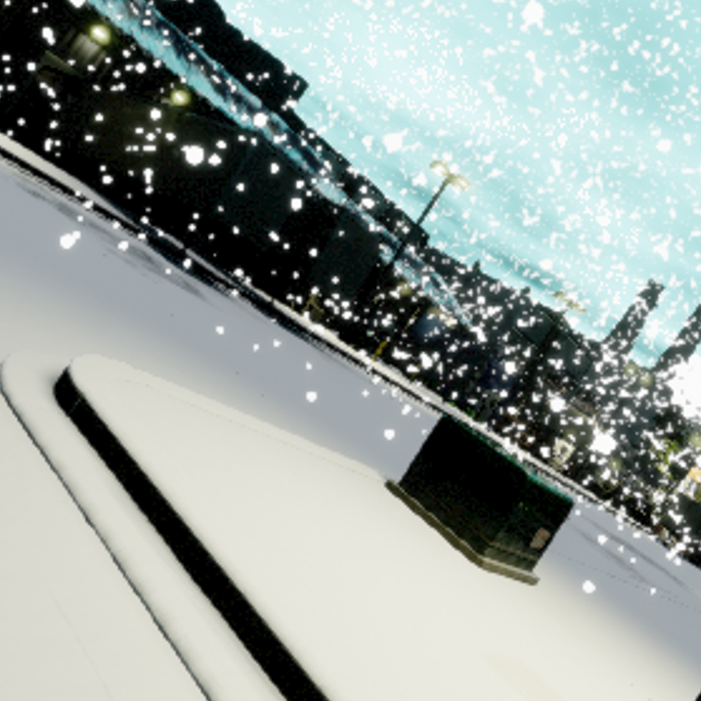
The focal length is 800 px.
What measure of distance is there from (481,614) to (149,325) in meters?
6.46

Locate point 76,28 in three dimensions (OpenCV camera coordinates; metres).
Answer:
(-11.85, -13.96, 33.17)

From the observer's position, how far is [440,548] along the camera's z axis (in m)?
8.30

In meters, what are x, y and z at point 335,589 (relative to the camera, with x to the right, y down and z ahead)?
(-0.10, 1.42, 5.13)

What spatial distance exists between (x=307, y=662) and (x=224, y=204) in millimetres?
20420

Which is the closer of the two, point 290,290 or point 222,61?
point 222,61

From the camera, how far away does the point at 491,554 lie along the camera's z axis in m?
8.85

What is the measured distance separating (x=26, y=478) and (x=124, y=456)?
72 cm

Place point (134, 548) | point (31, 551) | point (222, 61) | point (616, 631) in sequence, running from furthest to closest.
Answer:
point (222, 61) → point (616, 631) → point (134, 548) → point (31, 551)

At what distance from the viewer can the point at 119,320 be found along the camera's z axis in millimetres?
10291

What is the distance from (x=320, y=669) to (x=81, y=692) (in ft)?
3.73

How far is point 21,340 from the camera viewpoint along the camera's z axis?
677 cm

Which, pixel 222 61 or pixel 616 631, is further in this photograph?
pixel 222 61

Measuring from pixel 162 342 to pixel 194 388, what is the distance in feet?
5.28

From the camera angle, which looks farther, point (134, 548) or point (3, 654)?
point (134, 548)

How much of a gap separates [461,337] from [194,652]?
203 ft

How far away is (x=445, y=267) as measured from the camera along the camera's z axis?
67.7 m

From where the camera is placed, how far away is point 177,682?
361 cm

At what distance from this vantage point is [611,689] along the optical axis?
7.39m

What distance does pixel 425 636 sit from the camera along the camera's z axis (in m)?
5.39

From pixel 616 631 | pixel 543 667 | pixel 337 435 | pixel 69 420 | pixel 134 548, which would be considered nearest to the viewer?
pixel 134 548

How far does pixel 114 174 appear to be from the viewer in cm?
2914

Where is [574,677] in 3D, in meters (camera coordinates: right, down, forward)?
(1.81, 2.60, 6.92)
